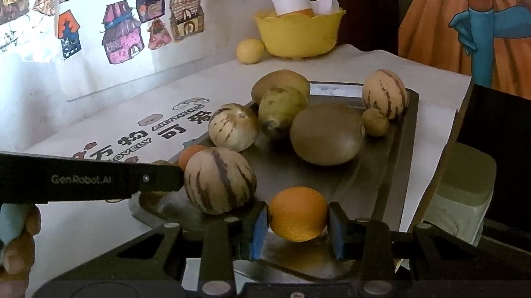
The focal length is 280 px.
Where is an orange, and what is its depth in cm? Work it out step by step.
Pixel: (297, 210)
Edges: (298, 186), (298, 241)
Apparent size = 241 - 186 = 55 px
Physical size: about 2.9 cm
Distance from the camera = focal length * physical size / apparent size = 280 * 2.9 / 55 = 14.8 cm
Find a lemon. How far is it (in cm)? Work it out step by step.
Pixel: (250, 49)
Edges: (236, 51), (264, 51)
Apparent size = 264 - 236 = 28 px
Physical size: about 6.1 cm
Distance from the camera = focal length * physical size / apparent size = 280 * 6.1 / 28 = 61.0 cm
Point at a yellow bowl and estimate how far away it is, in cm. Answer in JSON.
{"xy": [291, 36], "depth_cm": 53.1}
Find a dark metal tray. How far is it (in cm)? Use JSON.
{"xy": [368, 187], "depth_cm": 20.7}
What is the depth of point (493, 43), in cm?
57.9
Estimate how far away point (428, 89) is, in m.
0.399
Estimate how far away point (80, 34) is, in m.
0.333
